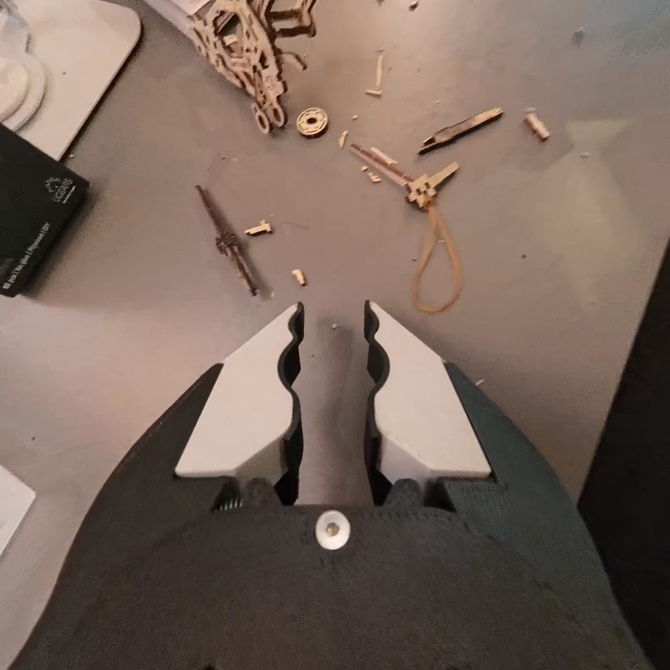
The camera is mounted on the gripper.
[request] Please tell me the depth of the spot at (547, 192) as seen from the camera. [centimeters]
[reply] Around 16cm.
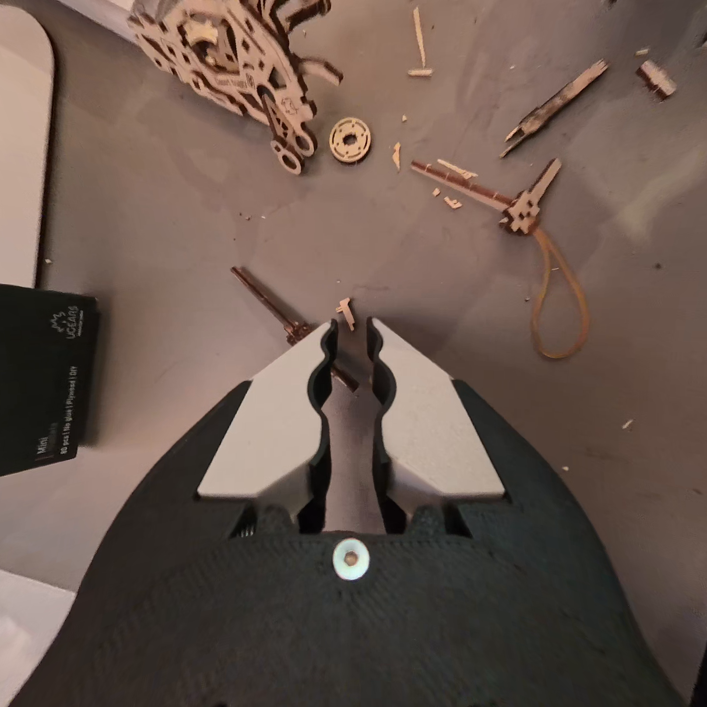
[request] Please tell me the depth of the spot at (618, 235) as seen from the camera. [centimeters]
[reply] Around 14cm.
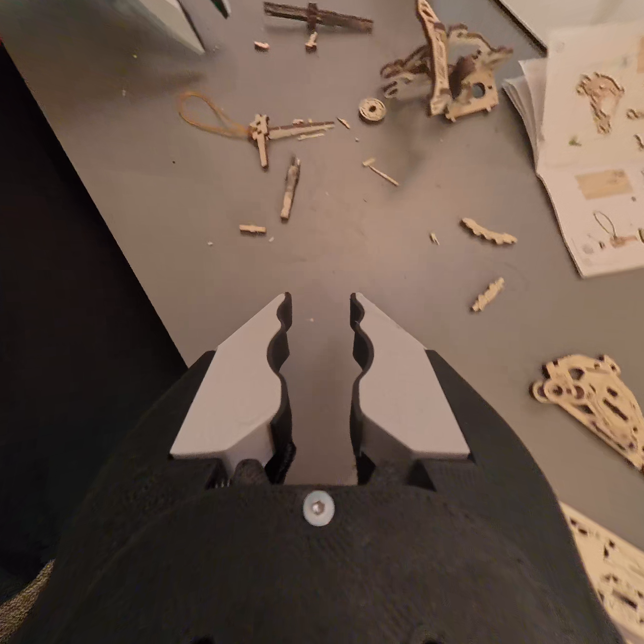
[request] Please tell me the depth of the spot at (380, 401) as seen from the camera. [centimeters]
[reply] Around 8cm.
